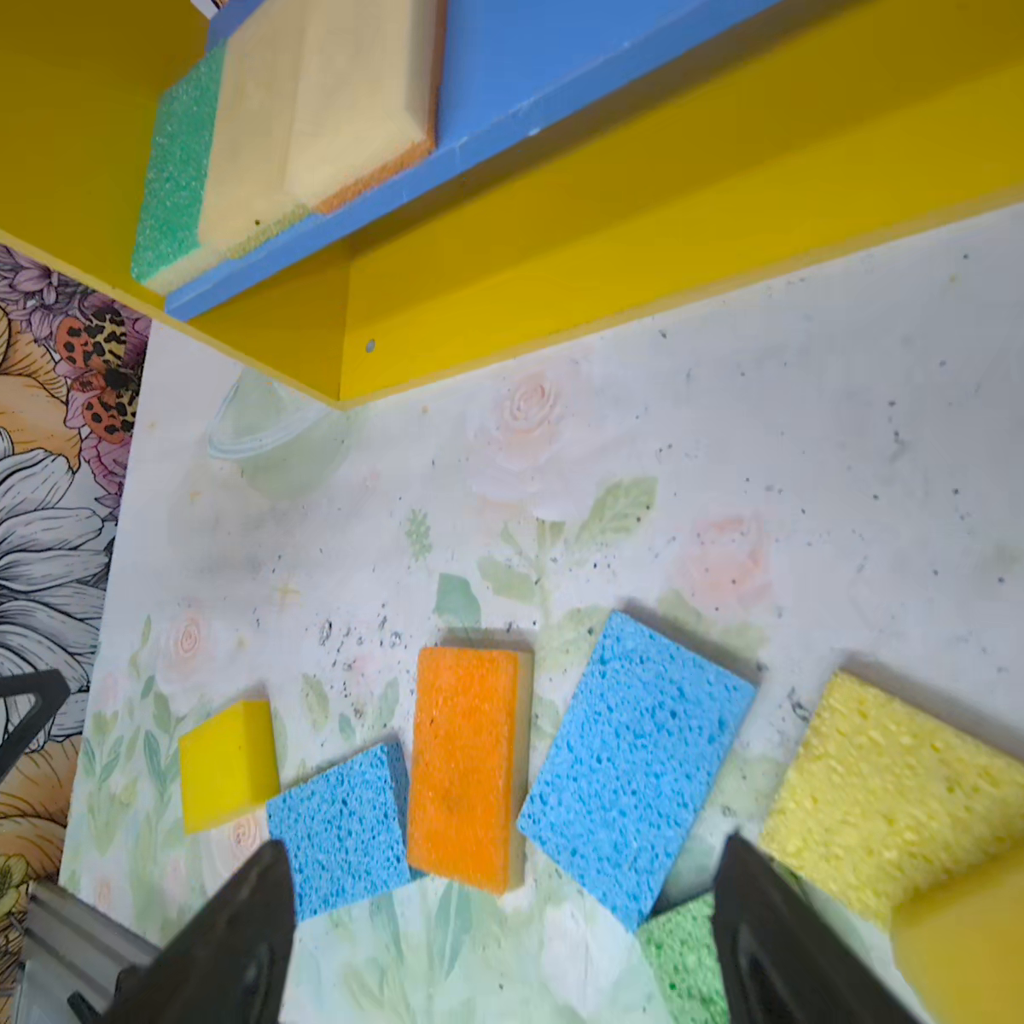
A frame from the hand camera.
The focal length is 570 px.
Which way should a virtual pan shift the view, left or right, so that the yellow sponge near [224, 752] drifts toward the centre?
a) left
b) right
a
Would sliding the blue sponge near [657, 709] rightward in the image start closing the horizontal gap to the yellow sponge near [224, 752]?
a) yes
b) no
b
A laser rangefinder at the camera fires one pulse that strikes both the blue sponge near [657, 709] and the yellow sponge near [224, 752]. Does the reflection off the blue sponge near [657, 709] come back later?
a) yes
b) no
b
